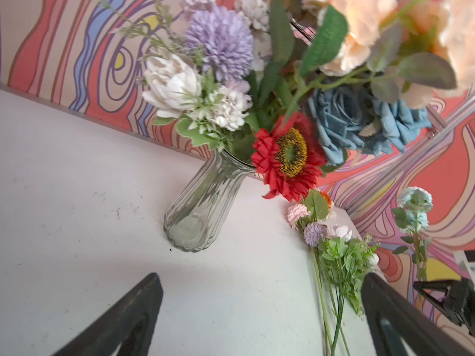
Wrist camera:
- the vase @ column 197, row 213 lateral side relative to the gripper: left
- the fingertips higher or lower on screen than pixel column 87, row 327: higher
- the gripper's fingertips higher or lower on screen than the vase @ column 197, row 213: lower
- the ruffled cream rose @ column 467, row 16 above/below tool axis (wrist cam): up: 11 centimetres
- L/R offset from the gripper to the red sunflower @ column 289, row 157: right: 3 centimetres
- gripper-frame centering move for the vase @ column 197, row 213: left: 10 centimetres and down: 12 centimetres
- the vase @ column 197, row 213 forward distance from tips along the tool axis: 20 centimetres
